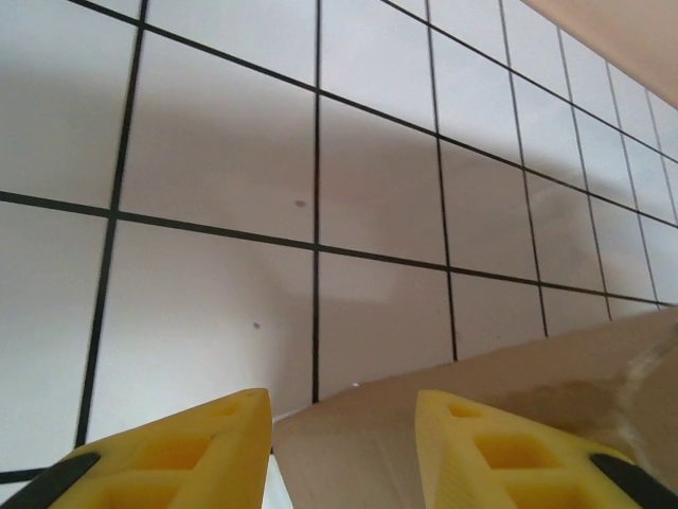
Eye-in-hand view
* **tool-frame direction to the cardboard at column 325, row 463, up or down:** down
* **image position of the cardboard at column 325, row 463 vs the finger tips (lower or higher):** lower
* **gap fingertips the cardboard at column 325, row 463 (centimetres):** 6.7
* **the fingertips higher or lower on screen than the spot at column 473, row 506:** higher
